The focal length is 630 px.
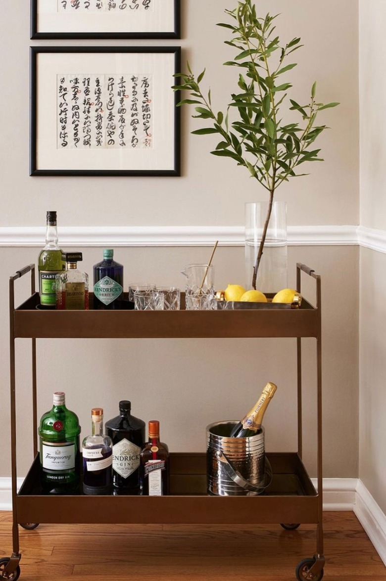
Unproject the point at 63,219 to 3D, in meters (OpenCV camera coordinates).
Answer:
(-0.42, -0.23, 2.05)

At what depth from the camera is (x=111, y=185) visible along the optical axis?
6.71 ft

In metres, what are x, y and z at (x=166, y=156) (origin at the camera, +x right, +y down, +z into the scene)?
(-0.09, -0.43, 2.02)

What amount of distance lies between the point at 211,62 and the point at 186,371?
3.26 ft

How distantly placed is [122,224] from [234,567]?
3.57 feet

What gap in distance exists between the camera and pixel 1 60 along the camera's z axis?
2.01 m

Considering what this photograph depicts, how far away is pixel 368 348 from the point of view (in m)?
1.99

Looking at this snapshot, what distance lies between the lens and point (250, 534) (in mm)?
1956

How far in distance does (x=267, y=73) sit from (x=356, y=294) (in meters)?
0.76

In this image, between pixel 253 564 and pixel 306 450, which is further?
pixel 306 450

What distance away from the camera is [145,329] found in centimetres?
161

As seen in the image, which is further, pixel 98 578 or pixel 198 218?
pixel 198 218

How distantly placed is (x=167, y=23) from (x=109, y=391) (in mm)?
1194

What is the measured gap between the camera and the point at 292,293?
5.44 feet

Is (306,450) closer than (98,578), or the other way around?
(98,578)

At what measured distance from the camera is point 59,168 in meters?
2.03

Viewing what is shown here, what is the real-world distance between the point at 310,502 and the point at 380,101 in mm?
1132

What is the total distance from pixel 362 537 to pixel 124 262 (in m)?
1.14

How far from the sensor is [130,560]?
5.95ft

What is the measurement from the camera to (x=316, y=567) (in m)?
1.67

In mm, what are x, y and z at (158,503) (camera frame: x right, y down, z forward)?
(-92, 563, 1675)
